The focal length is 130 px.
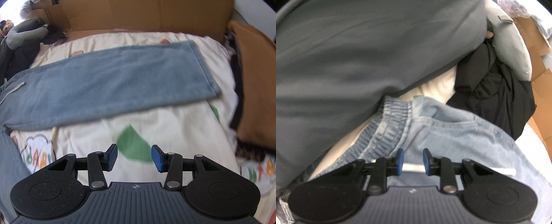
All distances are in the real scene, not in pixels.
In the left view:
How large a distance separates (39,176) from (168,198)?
69 mm

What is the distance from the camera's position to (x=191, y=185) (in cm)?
5.2

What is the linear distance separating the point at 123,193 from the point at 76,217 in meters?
0.025

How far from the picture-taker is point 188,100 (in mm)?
228

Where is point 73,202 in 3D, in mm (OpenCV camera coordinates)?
(-26, 36, 39)

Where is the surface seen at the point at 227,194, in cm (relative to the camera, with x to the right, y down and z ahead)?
(4.4, 3.7, 3.9)

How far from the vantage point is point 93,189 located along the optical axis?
0.052 meters

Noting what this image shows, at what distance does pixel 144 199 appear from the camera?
0.046 metres

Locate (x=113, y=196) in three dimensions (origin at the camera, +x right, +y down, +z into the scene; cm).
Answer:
(-1.0, 3.6, 4.7)

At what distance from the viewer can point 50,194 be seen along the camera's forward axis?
3.9 centimetres

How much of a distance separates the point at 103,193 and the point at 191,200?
0.132ft

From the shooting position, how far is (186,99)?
229 millimetres

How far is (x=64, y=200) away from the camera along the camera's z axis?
0.038 metres

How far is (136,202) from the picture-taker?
0.045m

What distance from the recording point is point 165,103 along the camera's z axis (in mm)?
229

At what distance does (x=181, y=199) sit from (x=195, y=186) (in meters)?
0.012

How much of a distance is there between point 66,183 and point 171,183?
54 millimetres
